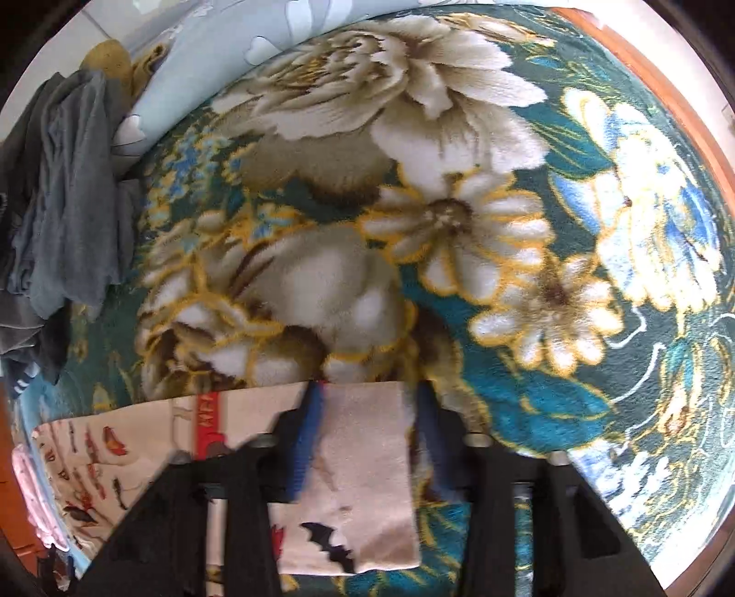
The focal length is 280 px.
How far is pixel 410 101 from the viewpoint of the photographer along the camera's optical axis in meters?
0.15

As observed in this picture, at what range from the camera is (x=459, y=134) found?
13.8 cm

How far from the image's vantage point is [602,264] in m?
0.11

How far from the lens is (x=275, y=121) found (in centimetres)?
16.4

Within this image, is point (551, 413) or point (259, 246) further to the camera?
point (259, 246)

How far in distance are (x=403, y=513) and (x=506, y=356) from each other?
9.4 centimetres

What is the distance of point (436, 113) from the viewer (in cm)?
14.3

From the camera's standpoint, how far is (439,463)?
7.0 cm

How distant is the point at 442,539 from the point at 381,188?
0.622ft

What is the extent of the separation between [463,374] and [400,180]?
0.10 metres

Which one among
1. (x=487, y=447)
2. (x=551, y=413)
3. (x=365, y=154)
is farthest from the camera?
(x=365, y=154)

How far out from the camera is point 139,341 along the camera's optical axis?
153mm

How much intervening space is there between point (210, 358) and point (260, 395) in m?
0.04

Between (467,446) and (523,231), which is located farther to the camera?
(523,231)

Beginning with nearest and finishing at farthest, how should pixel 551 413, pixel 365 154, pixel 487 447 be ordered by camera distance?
1. pixel 487 447
2. pixel 551 413
3. pixel 365 154

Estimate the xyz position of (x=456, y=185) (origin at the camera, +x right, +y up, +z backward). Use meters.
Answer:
(0.048, 0.069, -0.134)

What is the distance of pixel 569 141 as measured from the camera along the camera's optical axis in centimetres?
12.3

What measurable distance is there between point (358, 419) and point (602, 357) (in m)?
0.12

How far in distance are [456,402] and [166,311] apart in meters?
0.18

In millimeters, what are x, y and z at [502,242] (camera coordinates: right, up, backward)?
(67, 35, -123)

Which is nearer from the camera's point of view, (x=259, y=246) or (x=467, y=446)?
(x=467, y=446)

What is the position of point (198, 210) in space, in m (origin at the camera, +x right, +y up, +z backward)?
(-0.118, 0.073, -0.163)

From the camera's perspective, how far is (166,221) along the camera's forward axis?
0.17 metres
